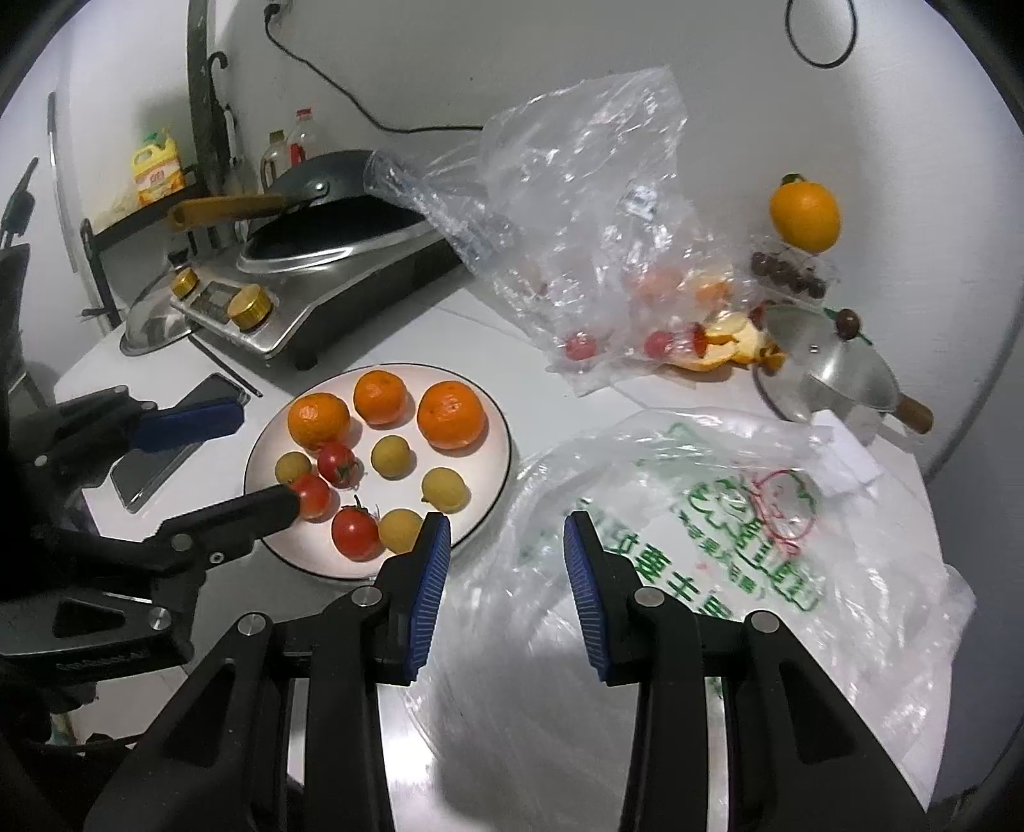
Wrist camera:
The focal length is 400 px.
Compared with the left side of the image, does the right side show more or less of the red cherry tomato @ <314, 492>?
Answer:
less
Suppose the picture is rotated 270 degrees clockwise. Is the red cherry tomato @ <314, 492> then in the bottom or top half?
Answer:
bottom
